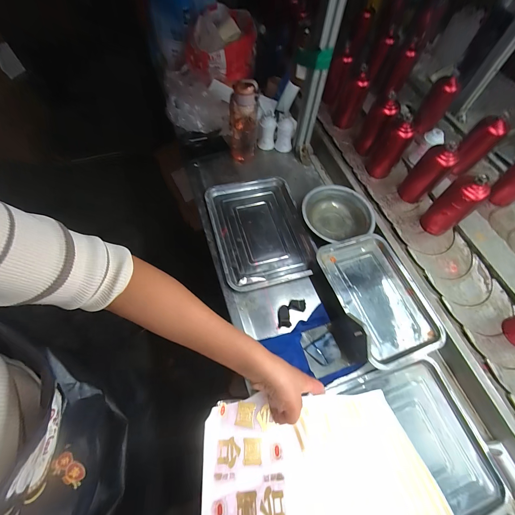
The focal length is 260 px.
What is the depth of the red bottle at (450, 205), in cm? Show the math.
Endpoints: (425, 231), (485, 175)
Physical size ≈ 21.2 cm
Apparent size = √((485 − 425)² + (231 − 175)²) = 82 px
Distance = focal length × physical size / apparent size = 260 × 21.2 / 82 = 67.2 cm
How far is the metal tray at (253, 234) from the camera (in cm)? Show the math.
Endpoints: (248, 181), (274, 284)
Physical size ≈ 30.0 cm
Apparent size = √((274 − 248)² + (284 − 181)²) = 106 px
Distance = focal length × physical size / apparent size = 260 × 30.0 / 106 = 73.6 cm
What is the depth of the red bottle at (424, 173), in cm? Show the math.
Endpoints: (453, 145), (403, 201)
Physical size ≈ 21.1 cm
Apparent size = √((453 − 403)² + (201 − 145)²) = 75 px
Distance = focal length × physical size / apparent size = 260 × 21.1 / 75 = 73.1 cm
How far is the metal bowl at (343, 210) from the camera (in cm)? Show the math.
Endpoints: (301, 214), (374, 214)
Physical size ≈ 20.7 cm
Apparent size = 374 − 301 = 73 px
Distance = focal length × physical size / apparent size = 260 × 20.7 / 73 = 73.7 cm
